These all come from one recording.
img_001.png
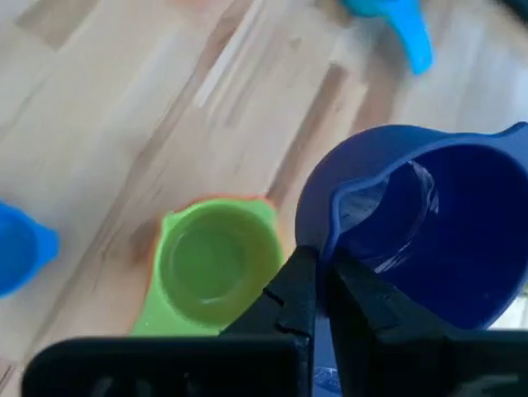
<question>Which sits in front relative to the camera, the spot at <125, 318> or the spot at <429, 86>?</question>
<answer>the spot at <125, 318></answer>
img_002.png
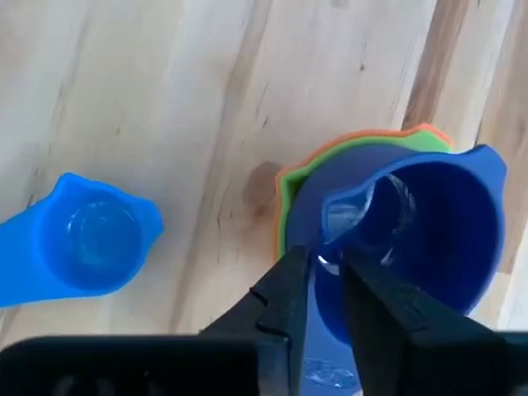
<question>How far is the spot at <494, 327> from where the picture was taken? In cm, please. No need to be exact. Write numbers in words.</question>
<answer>twenty centimetres</answer>
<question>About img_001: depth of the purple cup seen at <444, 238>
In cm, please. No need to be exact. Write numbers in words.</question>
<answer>fourteen centimetres</answer>
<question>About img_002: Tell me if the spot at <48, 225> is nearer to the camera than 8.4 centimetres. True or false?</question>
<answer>false</answer>
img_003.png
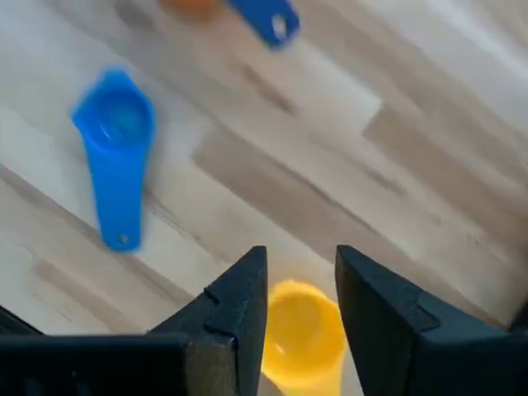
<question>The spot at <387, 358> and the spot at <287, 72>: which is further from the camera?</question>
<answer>the spot at <287, 72></answer>
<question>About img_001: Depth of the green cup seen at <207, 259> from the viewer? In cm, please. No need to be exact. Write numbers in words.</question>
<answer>twenty-six centimetres</answer>
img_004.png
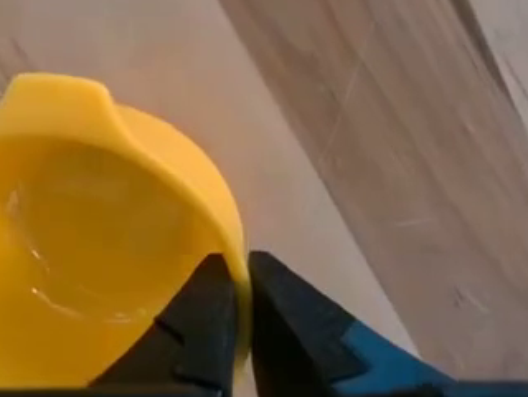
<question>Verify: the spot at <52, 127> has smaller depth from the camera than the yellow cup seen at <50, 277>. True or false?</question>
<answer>true</answer>
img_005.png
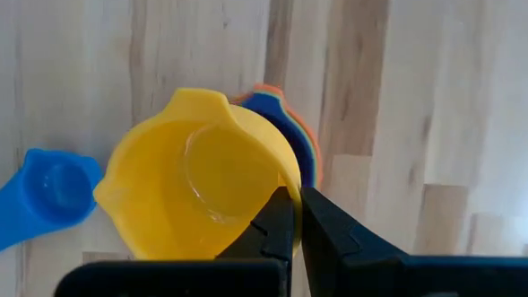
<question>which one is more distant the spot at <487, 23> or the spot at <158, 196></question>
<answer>the spot at <487, 23></answer>
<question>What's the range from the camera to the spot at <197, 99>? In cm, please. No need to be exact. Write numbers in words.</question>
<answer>nine centimetres</answer>
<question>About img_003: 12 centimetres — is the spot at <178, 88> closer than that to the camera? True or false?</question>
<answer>false</answer>
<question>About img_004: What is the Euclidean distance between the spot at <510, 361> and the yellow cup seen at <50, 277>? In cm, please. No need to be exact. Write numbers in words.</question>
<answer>twelve centimetres</answer>
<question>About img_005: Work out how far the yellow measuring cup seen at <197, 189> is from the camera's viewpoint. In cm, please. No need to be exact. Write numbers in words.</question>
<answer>thirteen centimetres</answer>
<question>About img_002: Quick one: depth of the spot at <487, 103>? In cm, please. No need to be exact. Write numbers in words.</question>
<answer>nineteen centimetres</answer>
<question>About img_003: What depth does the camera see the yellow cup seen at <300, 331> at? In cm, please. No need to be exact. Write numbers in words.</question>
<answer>twenty-nine centimetres</answer>
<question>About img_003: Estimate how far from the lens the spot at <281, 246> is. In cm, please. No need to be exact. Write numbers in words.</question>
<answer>thirty centimetres</answer>
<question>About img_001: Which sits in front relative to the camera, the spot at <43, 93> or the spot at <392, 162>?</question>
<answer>the spot at <392, 162></answer>
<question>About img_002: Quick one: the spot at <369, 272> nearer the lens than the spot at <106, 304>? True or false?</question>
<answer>true</answer>
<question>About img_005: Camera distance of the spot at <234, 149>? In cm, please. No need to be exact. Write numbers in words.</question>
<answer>thirteen centimetres</answer>
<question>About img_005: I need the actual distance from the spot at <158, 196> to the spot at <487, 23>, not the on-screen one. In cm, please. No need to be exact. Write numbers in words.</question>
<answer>twenty-six centimetres</answer>
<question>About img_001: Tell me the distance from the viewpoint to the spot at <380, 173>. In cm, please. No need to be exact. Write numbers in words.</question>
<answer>nine centimetres</answer>
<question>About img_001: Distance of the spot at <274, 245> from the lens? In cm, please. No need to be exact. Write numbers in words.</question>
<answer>twenty-three centimetres</answer>
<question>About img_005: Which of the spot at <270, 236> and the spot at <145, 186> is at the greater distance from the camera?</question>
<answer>the spot at <145, 186></answer>
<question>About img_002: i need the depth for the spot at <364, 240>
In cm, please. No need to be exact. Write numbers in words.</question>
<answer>fifteen centimetres</answer>
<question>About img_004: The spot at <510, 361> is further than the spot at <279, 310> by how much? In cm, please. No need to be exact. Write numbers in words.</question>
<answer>seven centimetres</answer>
